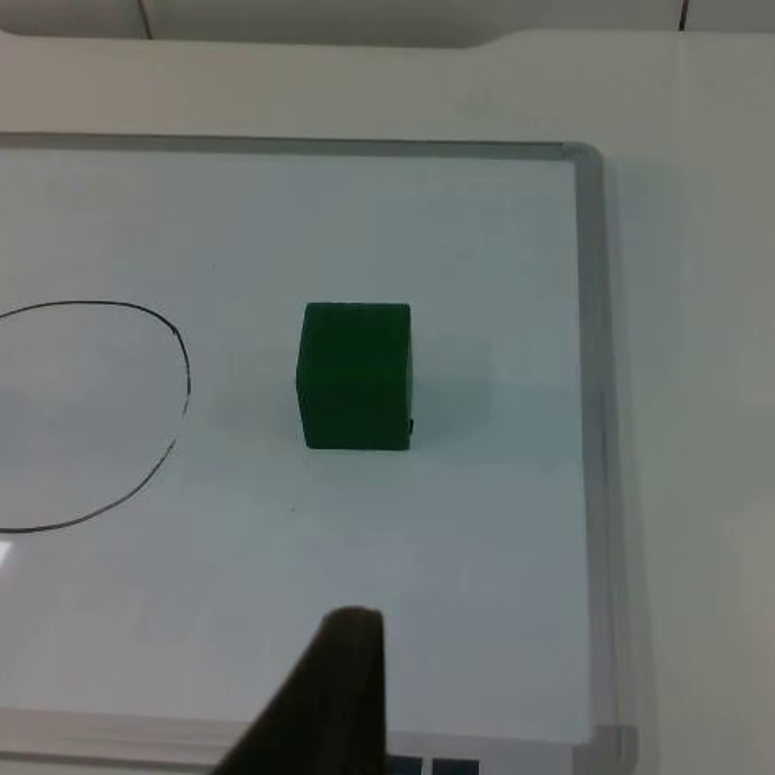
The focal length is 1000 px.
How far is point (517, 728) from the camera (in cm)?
38.1
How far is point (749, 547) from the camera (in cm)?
43.1
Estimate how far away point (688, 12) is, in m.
0.702
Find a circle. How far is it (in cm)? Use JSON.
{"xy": [41, 413], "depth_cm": 49.2}
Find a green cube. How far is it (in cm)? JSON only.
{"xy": [357, 375], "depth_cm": 42.9}
